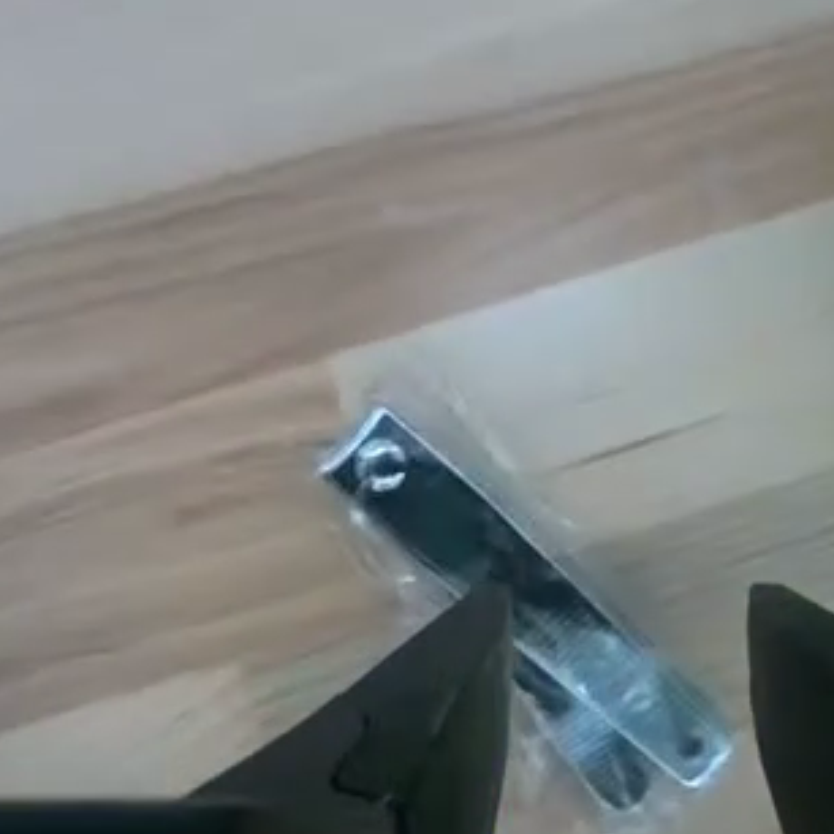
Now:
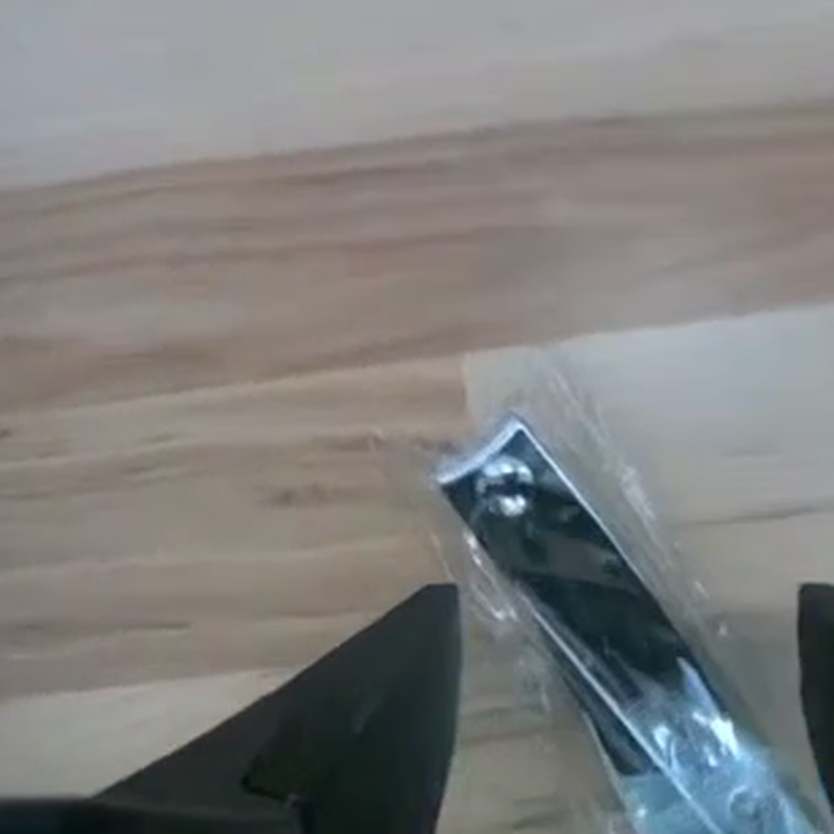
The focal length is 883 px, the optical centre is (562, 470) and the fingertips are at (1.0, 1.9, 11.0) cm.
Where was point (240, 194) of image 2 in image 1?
[98, 244]
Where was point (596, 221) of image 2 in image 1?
[428, 219]
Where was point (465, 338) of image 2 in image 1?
[330, 341]
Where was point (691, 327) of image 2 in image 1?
[526, 298]
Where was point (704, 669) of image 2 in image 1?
[586, 595]
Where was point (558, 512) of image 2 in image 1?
[432, 481]
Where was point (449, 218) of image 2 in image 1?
[295, 236]
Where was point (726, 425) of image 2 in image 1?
[569, 378]
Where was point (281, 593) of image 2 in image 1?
[202, 599]
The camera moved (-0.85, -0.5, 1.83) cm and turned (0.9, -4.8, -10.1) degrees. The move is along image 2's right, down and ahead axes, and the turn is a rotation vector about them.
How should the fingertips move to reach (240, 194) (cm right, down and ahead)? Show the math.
In image 1: (98, 244)
Lens distortion: small
Corrected for the turn = (98, 244) rotated by (-0.9, 4.8, 10.1) degrees = (233, 199)
Disparity in x = 233 - 240 = -7 px, too small to triangulate
Depth by eye ≈ 14.2 cm
Right of the camera = (x - centre x) * depth / focal length = (240 - 562) * 14.2 / 883 = -5.2 cm
Down from the camera = (y - centre y) * depth / focal length = (194 - 470) * 14.2 / 883 = -4.4 cm
From the fingertips = (right, down, depth) - fingertips = (-5.2, -4.4, 14.2) - (1.0, 1.9, 11.0) = (-6.2, -6.3, 3.2) cm
Would closing now pinch that exact spot? no
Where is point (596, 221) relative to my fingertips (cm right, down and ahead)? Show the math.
In image 1: (428, 219)
Lens distortion: small
Corrected for the turn = (428, 219) rotated by (-0.9, 4.8, 10.1) degrees = (547, 223)
Disparity in x = 547 - 596 = -49 px
Pixels from centre = 547 - 562 = -15 px
Depth = (focal length * move right - pixels from centre * move ahead) / disparity = (883 * (-0.85) - (-15) * 1.83) / (-49) = (-750.55 - (-27.45)) / (-49) = -723.1 / (-49) = 14.8 cm
Right of the camera = (x - centre x) * depth / focal length = (596 - 562) * 14.8 / 883 = 0.6 cm
Down from the camera = (y - centre y) * depth / focal length = (221 - 470) * 14.8 / 883 = -4.2 cm
From the fingertips = (right, down, depth) - fingertips = (0.6, -4.2, 14.8) - (1.0, 1.9, 11.0) = (-0.4, -6.1, 3.8) cm
Would closing now pinch that exact spot? no
